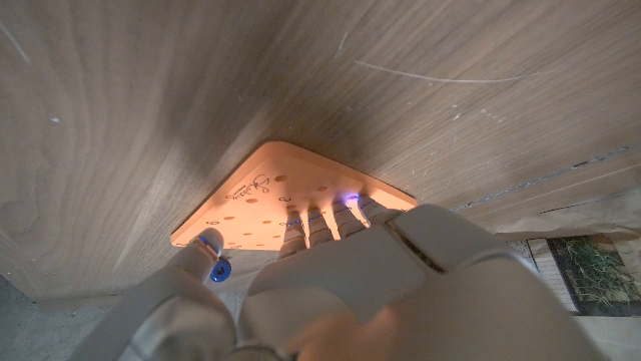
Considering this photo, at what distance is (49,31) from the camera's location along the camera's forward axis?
5.8cm
